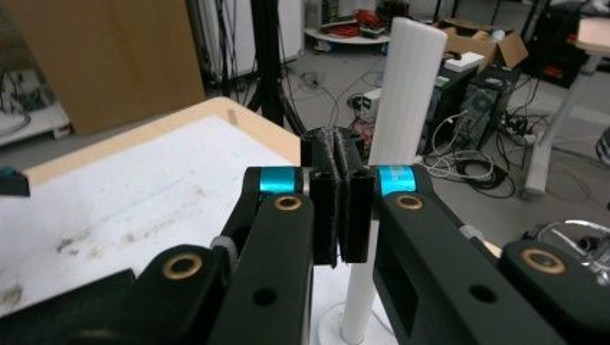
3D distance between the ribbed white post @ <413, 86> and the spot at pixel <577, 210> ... 1.57 m
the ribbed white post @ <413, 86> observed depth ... 0.11 m
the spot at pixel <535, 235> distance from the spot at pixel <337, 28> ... 2.28 m
